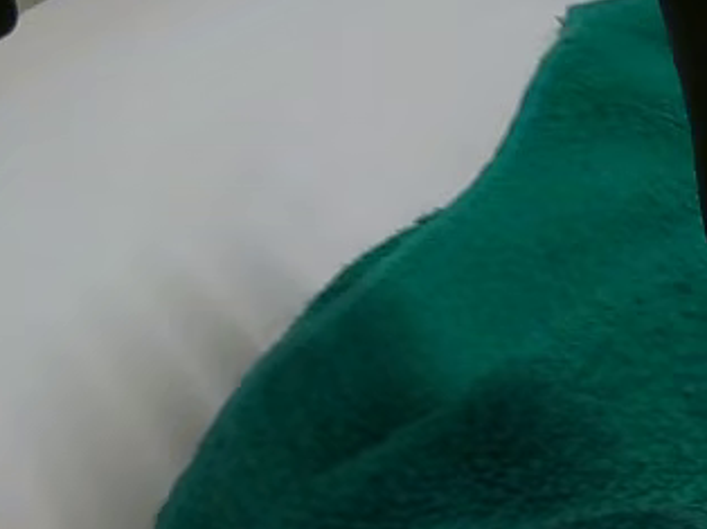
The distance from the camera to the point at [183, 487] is 0.241 meters.
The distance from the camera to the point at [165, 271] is 0.341 meters.
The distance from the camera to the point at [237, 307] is 0.310 meters.
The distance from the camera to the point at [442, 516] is 0.215 meters.
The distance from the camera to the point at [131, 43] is 0.542 meters.
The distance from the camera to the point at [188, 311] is 0.317 meters.
